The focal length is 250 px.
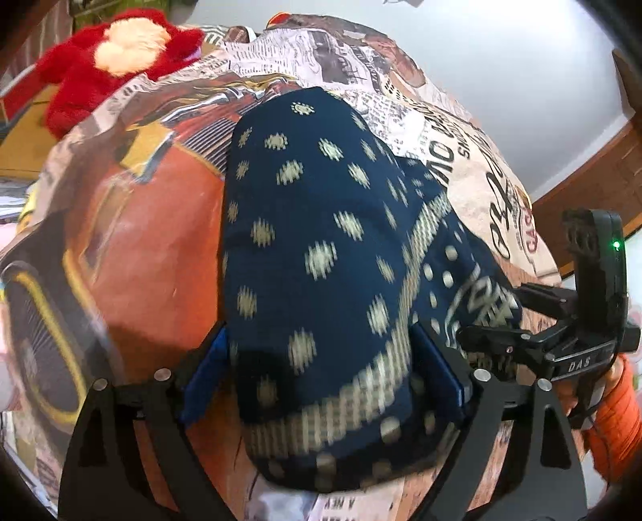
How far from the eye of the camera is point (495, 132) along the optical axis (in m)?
1.296

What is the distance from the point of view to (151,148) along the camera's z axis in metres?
0.112

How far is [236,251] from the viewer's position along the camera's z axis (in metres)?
0.101

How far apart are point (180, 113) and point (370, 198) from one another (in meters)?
0.143

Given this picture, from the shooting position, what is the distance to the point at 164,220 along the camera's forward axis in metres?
0.111

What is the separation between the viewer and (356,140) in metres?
0.114

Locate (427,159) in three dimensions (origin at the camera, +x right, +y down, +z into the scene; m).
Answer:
(0.143, -0.134, 0.295)

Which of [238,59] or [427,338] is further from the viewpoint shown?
[238,59]

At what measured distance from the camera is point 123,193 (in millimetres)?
97

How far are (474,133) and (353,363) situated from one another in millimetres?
562

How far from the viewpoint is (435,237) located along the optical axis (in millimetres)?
157

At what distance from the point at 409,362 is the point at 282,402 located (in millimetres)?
53

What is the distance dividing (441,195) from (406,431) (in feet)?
0.601

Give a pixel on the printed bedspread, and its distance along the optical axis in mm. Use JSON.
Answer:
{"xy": [139, 248], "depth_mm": 99}

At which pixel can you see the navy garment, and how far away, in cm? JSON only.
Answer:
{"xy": [321, 272], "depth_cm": 8.5}

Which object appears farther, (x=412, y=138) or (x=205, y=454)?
(x=412, y=138)

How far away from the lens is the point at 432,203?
0.177m

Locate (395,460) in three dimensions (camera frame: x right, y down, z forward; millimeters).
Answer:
(29, 79, 69)

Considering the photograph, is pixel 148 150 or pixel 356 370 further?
pixel 148 150

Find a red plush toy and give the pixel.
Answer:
(116,52)
